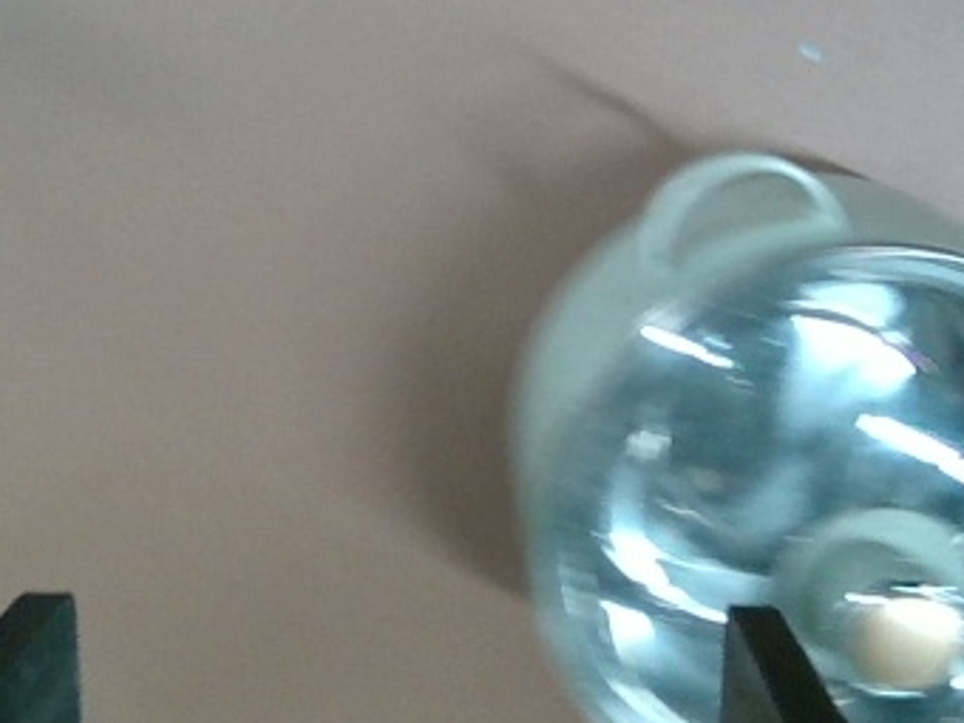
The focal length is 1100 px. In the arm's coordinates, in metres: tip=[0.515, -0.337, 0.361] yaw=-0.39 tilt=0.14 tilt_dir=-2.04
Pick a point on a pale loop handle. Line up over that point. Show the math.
Pale loop handle: at (662, 242)
Where the gripper would land: (457, 207)
Gap right in the image ~ 0.085 m
Gap up in the image ~ -0.001 m
Image right, in the arm's axes = (cos(yaw), sin(yaw)) = (cos(-0.39), sin(-0.39)) = (0.925, -0.380)
Image up, in the arm's axes = (-sin(yaw), cos(yaw)) = (0.380, 0.925)
Move = gap right * image right + gap up * image up = 0.085 * (0.925, -0.380) + (-0.001) * (0.380, 0.925) = (0.078, -0.033) m
Target = tip + move = (0.515, -0.337) + (0.078, -0.033) = (0.593, -0.370) m
Length of the move = sqrt(0.078**2 + (-0.033)**2) = 0.085 m
Lined up already (within 0.02 m)? 0.085 >= 0.02, so no
